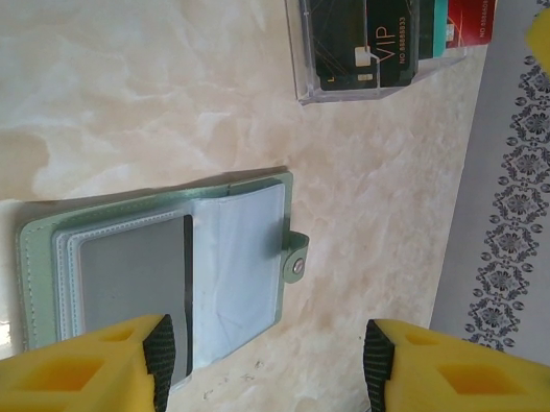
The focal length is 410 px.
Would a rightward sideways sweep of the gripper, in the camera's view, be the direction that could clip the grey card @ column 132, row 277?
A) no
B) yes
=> A
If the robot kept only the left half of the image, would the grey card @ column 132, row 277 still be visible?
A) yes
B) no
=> A
